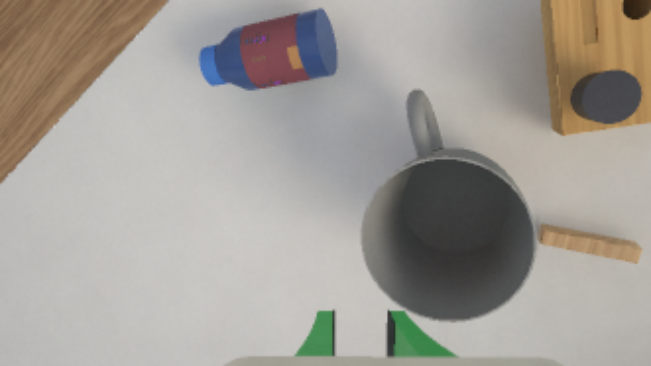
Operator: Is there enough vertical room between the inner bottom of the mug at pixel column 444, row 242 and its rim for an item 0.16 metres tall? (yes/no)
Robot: no
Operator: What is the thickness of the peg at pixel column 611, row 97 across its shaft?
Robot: 0.03 metres
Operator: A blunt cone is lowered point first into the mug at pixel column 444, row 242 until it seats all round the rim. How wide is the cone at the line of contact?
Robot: 0.09 metres
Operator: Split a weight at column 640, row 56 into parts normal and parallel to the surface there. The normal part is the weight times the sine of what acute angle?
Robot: 90°
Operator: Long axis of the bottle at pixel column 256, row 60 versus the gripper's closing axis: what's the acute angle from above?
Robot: 10°
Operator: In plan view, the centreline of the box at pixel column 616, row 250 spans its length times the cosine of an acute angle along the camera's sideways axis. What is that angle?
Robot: 8°
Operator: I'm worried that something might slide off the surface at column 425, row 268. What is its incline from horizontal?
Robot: 85°
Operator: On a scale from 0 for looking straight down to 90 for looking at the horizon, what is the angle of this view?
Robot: 20°
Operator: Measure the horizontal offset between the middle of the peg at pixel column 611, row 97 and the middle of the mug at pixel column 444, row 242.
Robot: 0.11 metres
